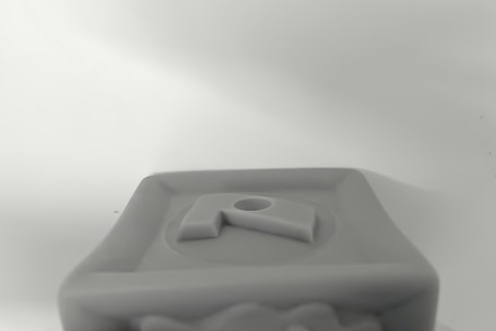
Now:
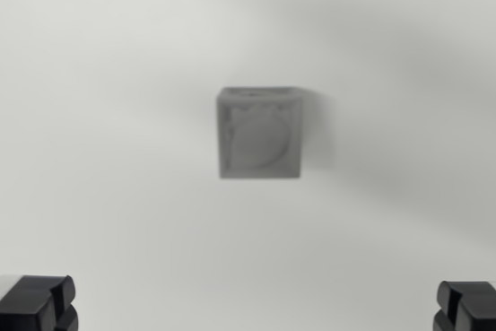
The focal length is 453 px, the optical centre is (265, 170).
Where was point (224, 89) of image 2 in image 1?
[150, 175]
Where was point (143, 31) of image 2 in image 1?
out of view
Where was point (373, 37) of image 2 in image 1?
out of view
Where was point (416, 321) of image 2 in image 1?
out of view
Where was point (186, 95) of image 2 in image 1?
[42, 190]
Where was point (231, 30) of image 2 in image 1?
[165, 4]
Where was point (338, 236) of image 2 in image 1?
out of view
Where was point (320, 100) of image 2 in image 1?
[426, 205]
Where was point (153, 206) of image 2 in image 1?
out of view
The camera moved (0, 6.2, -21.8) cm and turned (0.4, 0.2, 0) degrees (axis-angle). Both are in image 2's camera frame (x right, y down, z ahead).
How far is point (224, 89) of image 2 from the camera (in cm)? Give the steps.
Same point in image 1: (150, 175)
Lens distortion: small
Corrected for the turn = (150, 175) rotated by (-0.4, -0.2, 0) degrees = (148, 178)
Shift in y = 178 − 89 = 89 px
Pixels from centre = 178 − 170 = 8 px
Depth = (focal length × move down − pixels from centre × move ahead) / shift = (453 × 6.2 − 8 × (-21.8)) / 89 = (2808.6 − (-174.4)) / 89 = 2983 / 89 = 33.5 cm
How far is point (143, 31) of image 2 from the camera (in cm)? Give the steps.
Same point in image 1: out of view, so can't triangulate
Estimated depth ≈ 32.5 cm
